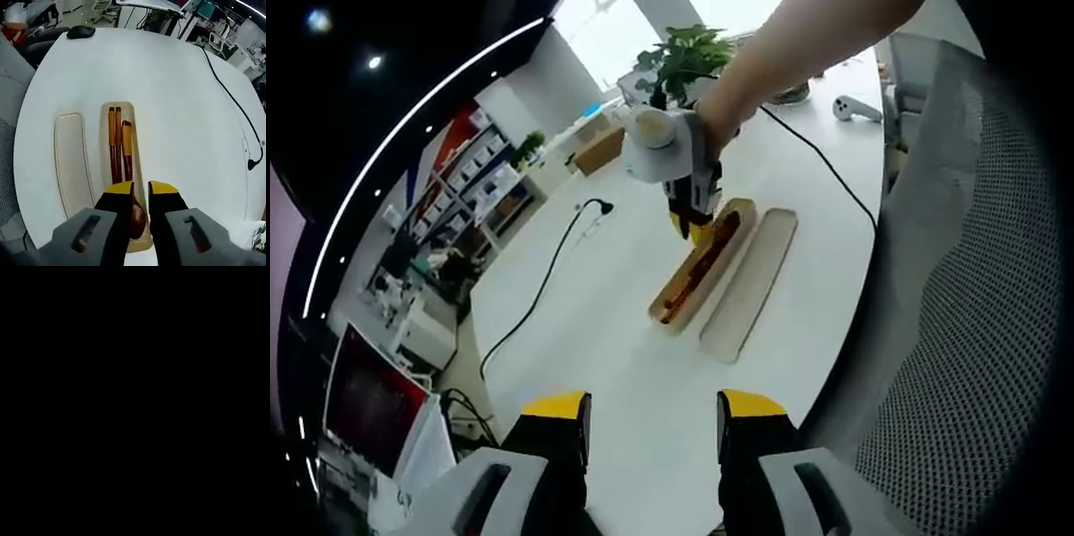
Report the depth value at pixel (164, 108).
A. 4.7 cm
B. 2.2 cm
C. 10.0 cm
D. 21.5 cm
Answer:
D.
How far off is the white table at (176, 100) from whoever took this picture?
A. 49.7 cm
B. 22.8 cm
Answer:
B.
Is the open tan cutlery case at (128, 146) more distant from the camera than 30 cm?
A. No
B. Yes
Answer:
A.
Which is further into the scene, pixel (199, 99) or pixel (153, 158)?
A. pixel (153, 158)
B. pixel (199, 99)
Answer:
B.
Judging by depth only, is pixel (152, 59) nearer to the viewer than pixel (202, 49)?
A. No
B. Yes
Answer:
B.
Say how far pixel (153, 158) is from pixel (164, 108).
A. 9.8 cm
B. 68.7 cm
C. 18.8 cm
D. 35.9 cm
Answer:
A.
